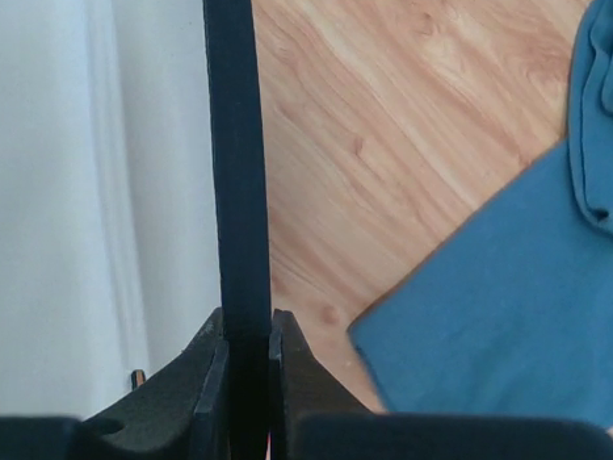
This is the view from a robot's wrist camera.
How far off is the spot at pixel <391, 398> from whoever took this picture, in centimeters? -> Roughly 27 centimeters.
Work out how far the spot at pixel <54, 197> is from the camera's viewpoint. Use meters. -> Roughly 0.16 meters.
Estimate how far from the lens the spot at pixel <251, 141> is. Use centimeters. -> Roughly 11 centimeters.
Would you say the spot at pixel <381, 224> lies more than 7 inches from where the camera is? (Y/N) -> Y.
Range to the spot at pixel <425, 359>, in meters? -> Roughly 0.28 meters.
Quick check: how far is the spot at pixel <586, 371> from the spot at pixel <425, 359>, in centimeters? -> Roughly 9 centimeters.
